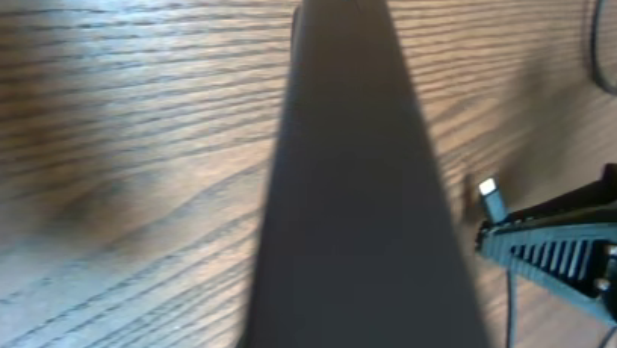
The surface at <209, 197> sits 7 in from the camera.
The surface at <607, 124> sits 15 in from the camera.
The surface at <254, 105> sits 7 in from the camera.
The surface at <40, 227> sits 6 in from the camera.
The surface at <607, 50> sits 13 in from the camera.
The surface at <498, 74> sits 11 in from the camera.
